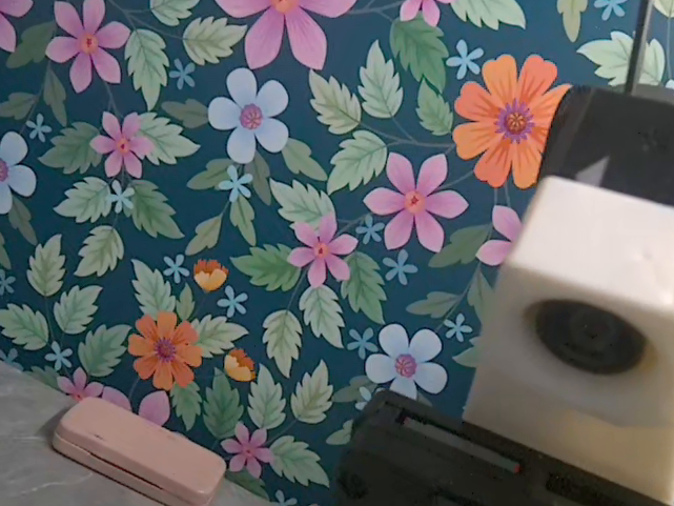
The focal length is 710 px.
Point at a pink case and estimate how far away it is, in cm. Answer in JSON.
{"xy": [105, 438], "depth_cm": 68.8}
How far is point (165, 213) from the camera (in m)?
0.782
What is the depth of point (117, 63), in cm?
75.3
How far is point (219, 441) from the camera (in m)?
0.832
